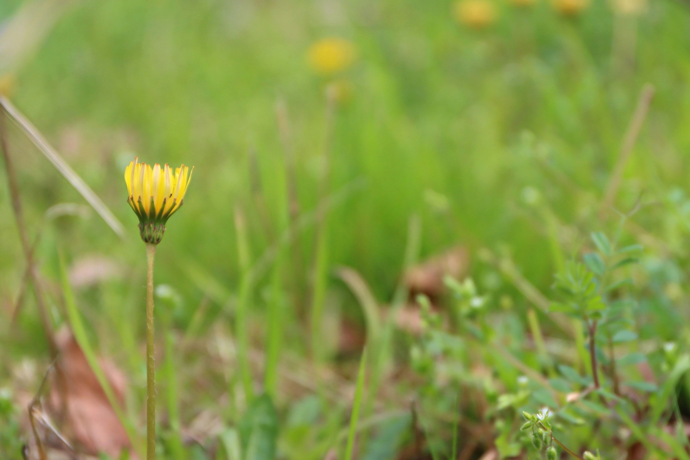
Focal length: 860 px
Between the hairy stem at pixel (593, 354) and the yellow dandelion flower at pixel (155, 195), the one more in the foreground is the yellow dandelion flower.
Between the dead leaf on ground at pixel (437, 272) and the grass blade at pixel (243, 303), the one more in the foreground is the grass blade.
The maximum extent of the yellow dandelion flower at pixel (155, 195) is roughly twenty-two millimetres.
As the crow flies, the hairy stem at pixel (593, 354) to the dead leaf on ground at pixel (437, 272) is one hundred fifty-three millimetres.
